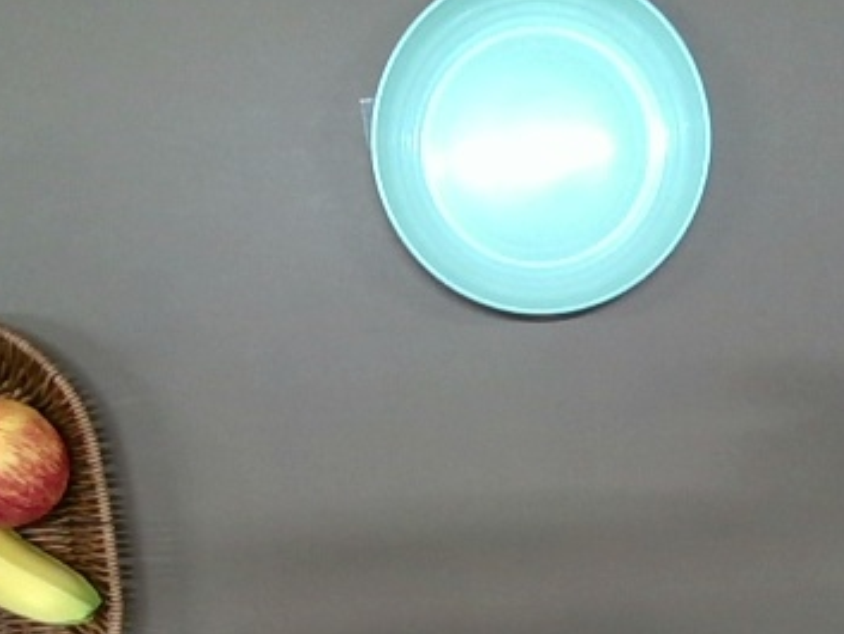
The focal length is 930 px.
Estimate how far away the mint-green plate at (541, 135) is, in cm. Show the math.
Physical span ≈ 19.7 cm
Opposite edges: (371, 138), (708, 138)
Span in the image = 708 - 371 = 337 px
Depth = focal length * physical span / span in the image = 930 * 19.7 / 337 = 54.4 cm
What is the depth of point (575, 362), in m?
0.58
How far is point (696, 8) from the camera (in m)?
0.55
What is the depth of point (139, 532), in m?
0.59
